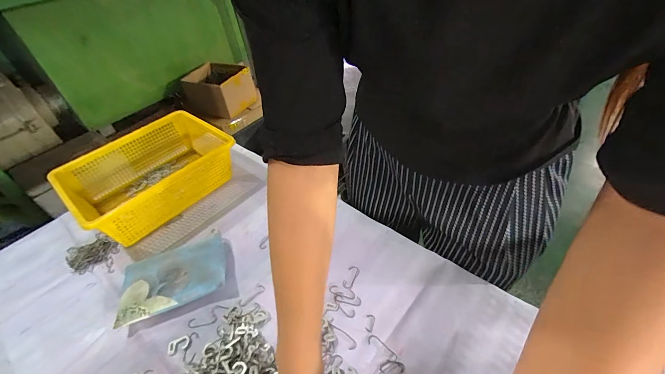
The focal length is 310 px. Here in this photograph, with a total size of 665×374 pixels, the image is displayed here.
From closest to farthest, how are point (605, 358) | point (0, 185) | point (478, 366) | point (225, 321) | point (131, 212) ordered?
point (605, 358) < point (478, 366) < point (225, 321) < point (131, 212) < point (0, 185)

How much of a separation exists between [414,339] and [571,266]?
0.791 feet

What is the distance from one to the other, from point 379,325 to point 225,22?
1.86 m

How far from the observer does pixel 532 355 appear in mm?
237

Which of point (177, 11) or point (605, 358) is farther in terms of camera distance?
point (177, 11)

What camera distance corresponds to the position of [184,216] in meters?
0.64

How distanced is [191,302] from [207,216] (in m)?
0.19

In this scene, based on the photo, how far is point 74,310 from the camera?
515mm

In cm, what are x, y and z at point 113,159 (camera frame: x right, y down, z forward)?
(-48.8, -6.1, 70.0)

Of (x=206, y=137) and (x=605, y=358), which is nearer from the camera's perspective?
(x=605, y=358)

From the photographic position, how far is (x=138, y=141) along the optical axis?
72.1 cm

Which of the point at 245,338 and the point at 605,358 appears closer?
the point at 605,358

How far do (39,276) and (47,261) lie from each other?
3.3cm

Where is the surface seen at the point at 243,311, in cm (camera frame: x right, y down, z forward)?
(-13.6, 19.0, 48.0)

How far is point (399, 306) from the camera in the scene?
0.46 meters

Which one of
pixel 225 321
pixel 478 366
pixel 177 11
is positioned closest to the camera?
pixel 478 366

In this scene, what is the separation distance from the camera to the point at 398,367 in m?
0.41

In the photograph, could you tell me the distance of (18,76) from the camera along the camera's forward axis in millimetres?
1372

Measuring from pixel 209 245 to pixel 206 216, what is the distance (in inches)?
3.79

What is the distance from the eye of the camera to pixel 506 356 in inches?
16.04

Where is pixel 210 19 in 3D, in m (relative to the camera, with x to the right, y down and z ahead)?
(-0.701, -0.967, 1.812)

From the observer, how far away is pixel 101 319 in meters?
0.49

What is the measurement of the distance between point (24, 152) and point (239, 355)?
1.67 meters
